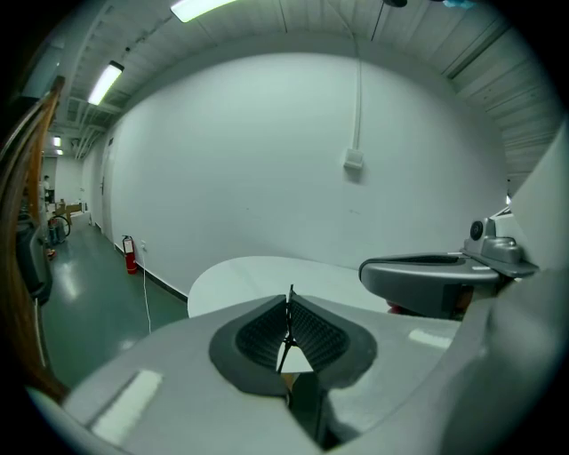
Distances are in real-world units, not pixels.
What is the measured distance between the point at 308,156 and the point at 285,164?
0.402 ft

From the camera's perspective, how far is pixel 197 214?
31.81 inches

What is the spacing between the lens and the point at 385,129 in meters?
0.533

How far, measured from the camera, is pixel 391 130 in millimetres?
527

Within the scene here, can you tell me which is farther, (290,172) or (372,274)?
(290,172)

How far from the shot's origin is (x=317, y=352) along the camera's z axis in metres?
0.070

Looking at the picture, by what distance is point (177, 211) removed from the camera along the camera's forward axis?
84.0 cm

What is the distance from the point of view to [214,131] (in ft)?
2.262

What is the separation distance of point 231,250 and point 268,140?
68.4cm

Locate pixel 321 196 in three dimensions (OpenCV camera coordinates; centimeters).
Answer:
(17.8, -16.5, 66.4)

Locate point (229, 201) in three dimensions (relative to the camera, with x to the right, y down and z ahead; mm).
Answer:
(-337, -164, 751)

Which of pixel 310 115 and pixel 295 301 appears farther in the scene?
pixel 310 115

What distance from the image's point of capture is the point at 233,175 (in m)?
0.720

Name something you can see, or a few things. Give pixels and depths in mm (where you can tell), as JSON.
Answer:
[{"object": "white wall", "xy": [266, 160], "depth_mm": 675}, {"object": "fire extinguisher", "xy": [132, 254]}]

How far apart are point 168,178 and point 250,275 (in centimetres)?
102.2

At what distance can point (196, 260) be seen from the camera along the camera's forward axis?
882 mm

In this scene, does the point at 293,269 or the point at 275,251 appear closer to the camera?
the point at 293,269

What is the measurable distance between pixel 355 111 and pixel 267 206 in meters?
0.727
